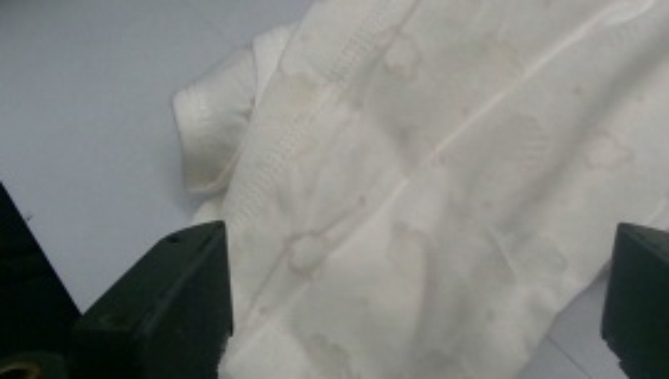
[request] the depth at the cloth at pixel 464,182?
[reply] Close to 16 cm.
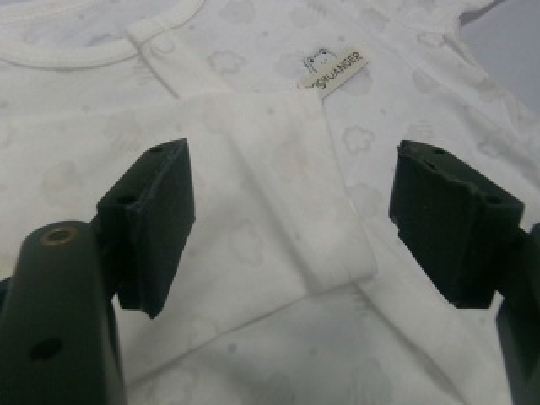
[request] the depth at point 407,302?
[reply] Close to 14 cm.
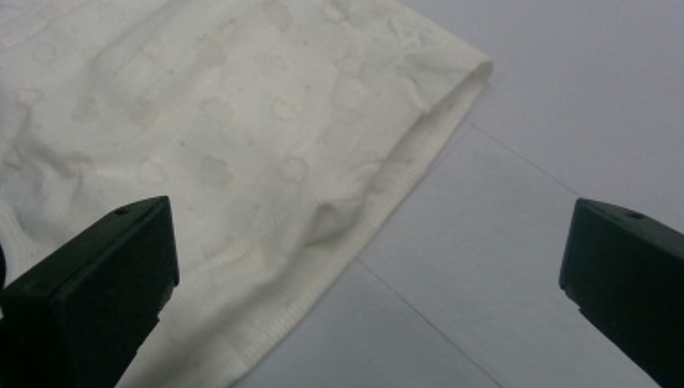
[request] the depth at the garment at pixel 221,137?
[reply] Close to 20 cm.
